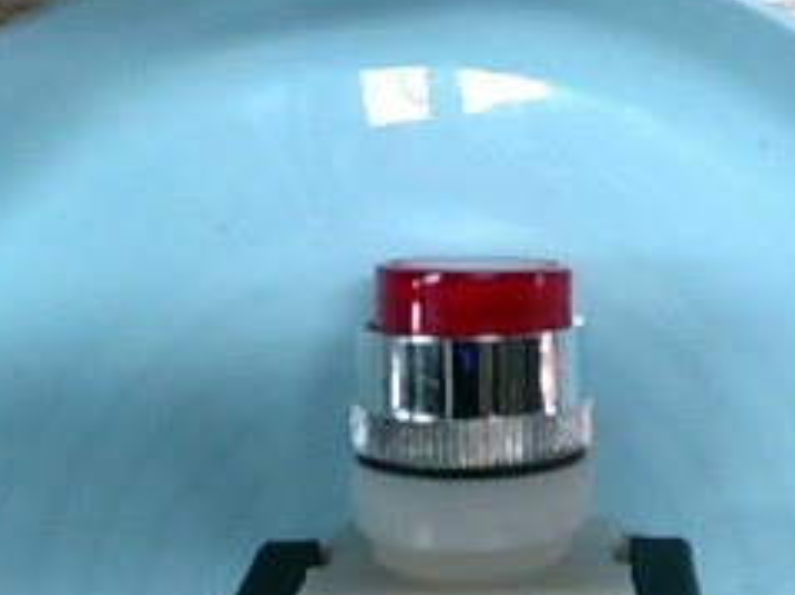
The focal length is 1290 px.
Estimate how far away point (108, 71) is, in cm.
16.0
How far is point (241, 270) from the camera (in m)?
0.169
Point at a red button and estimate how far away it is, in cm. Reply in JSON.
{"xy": [454, 297], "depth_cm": 14.8}
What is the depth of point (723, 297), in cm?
17.3
